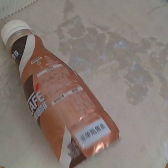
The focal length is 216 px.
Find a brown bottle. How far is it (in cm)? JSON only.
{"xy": [60, 104], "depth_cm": 17.8}
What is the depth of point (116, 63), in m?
0.287
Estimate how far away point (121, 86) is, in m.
0.275
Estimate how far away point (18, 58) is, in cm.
21.3
